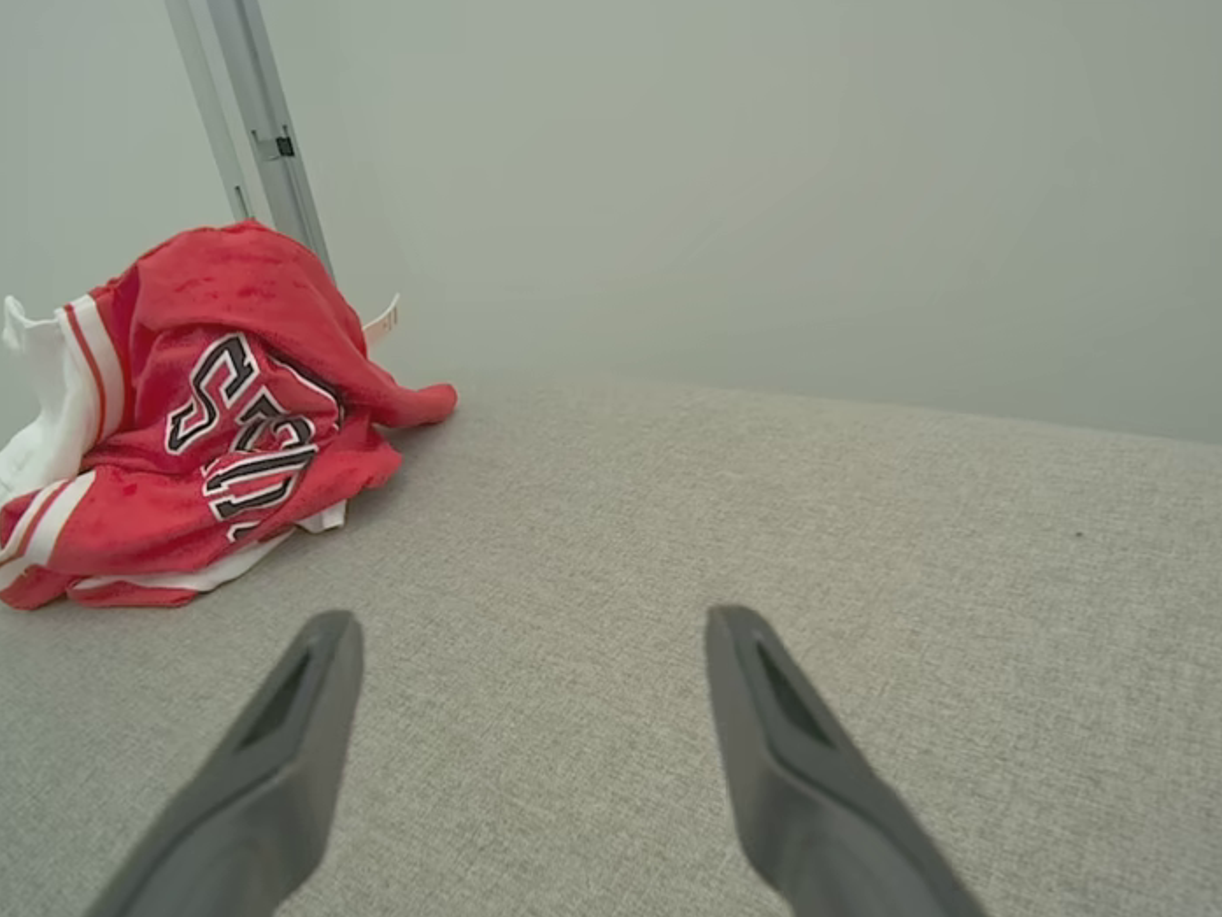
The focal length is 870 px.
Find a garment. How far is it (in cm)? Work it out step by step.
Position in the image: (188, 428)
Edges: (129, 267), (243, 574)
Size in the image = sqrt((243 - 129)^2 + (574 - 267)^2) = 327 px
True size: about 14.7 cm
Distance from the camera = focal length * true size / size in the image = 870 * 14.7 / 327 = 39.1 cm
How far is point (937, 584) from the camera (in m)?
0.304
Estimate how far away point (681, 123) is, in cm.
72.3
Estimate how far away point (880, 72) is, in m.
0.617
